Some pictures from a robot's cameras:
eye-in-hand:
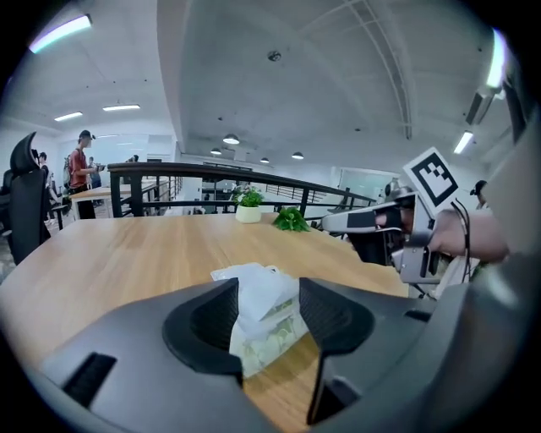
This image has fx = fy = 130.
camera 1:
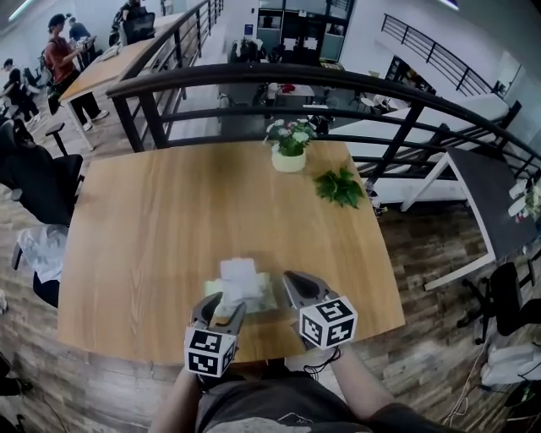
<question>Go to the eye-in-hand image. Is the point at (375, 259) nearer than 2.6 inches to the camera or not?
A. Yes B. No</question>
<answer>B.</answer>
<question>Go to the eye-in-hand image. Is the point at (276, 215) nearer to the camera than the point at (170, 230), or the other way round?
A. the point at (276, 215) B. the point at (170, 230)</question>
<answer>B.</answer>
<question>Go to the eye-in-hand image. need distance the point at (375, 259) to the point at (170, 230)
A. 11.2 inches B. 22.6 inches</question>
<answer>B.</answer>
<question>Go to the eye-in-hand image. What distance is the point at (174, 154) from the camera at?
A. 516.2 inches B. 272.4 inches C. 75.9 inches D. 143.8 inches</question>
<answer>D.</answer>
